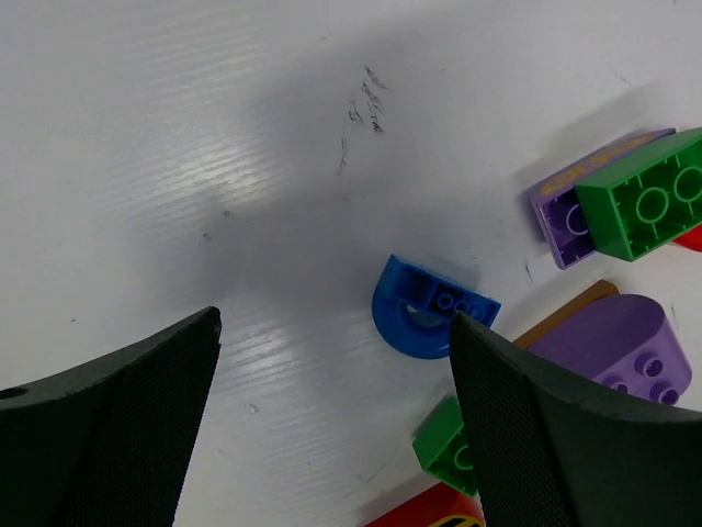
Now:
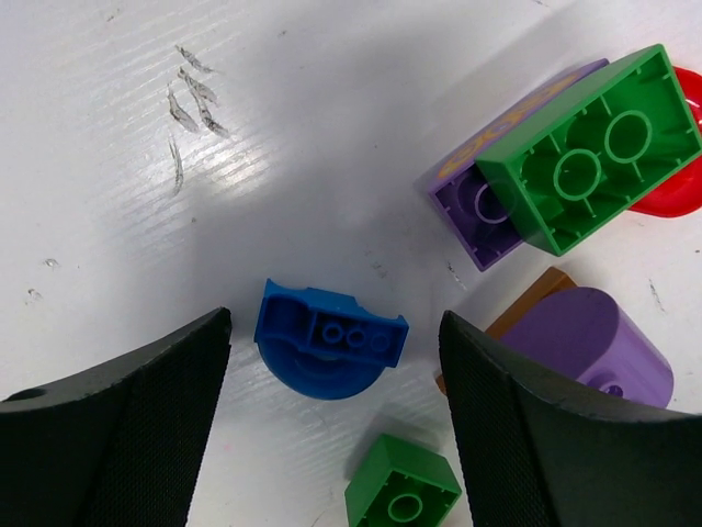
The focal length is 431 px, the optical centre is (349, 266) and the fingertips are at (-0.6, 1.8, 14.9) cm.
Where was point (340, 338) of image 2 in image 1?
[450, 306]
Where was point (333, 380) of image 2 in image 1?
[429, 343]
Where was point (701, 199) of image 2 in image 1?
out of view
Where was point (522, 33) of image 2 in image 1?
[608, 100]
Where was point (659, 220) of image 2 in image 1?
[690, 253]
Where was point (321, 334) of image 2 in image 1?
[437, 301]
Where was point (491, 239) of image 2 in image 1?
[568, 248]
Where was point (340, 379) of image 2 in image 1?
[435, 342]
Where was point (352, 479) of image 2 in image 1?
[418, 435]
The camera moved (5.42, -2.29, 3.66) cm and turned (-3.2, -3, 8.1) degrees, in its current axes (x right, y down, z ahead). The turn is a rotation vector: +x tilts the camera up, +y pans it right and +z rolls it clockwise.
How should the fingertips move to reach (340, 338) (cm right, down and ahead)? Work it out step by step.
Match in image 1: (450, 306)
Lens distortion: small
With the camera's turn undone = (450, 306) rotated by (3.2, 3, -8.1) degrees = (477, 266)
Parallax in x = 477 - 340 = 137 px
Pixels from centre = 477 - 349 = 128 px
Depth = (focal length · move right - pixels from centre · move ahead) / parallax = (431 · 5.42 - 128 · 3.66) / 137 = (2336.02 - 468.48) / 137 = 1867.54 / 137 = 13.6 cm
Right of the camera = (x - centre x) · depth / focal length = (340 - 349) · 13.6 / 431 = -0.3 cm
Down from the camera = (y - centre y) · depth / focal length = (338 - 266) · 13.6 / 431 = 2.3 cm
From the fingertips = (right, down, depth) - fingertips = (-0.3, 2.3, 13.6) - (-0.6, 1.8, 14.9) = (0.3, 0.5, -1.3) cm
Between the fingers? yes
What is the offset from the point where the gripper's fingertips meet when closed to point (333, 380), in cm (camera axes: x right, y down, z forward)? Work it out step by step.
Match in image 1: (429, 343)
Lens distortion: small
With the camera's turn undone = (429, 343) rotated by (3.2, 3, -8.1) degrees = (460, 306)
Parallax in x = 460 - 333 = 127 px
Pixels from centre = 460 - 349 = 111 px
Depth = (focal length · move right - pixels from centre · move ahead) / parallax = (431 · 5.42 - 111 · 3.66) / 127 = (2336.02 - 406.26) / 127 = 1929.76 / 127 = 15.2 cm
Right of the camera = (x - centre x) · depth / focal length = (333 - 349) · 15.2 / 431 = -0.6 cm
Down from the camera = (y - centre y) · depth / focal length = (380 - 266) · 15.2 / 431 = 4.0 cm
From the fingertips = (right, down, depth) - fingertips = (-0.6, 4.0, 15.2) - (-0.6, 1.8, 14.9) = (0.0, 2.2, 0.3) cm
Between the fingers? maybe
